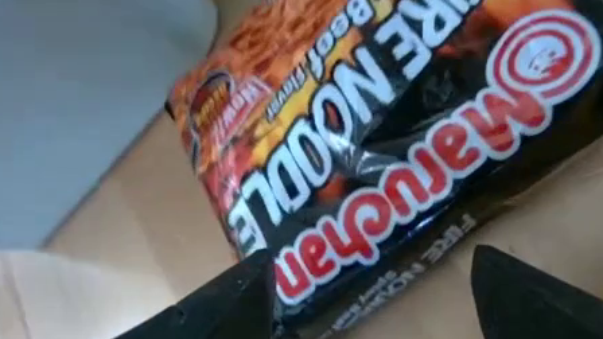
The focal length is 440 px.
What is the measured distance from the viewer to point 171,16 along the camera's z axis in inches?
7.10

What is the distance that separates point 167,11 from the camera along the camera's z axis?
178 millimetres

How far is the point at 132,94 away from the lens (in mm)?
194

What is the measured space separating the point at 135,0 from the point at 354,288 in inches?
5.18

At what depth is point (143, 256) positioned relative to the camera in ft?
0.624

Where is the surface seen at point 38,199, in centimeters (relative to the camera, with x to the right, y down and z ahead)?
(-12.1, 1.4, 21.0)

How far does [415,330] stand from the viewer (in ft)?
0.387

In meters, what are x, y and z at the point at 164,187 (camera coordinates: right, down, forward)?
(-0.058, 0.008, 0.193)

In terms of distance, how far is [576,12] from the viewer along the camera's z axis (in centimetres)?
8.8

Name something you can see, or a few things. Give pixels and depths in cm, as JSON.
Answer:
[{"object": "dark red-brown Fire Noodle packet", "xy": [404, 127], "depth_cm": 10.2}]

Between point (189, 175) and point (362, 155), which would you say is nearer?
point (362, 155)

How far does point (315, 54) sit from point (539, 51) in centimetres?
5.8

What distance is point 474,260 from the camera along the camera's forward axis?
0.102 m

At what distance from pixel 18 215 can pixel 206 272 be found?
105 mm

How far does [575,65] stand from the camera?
0.086 meters

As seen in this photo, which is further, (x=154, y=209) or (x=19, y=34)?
(x=154, y=209)

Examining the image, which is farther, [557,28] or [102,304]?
[102,304]

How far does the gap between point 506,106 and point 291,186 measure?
0.056m
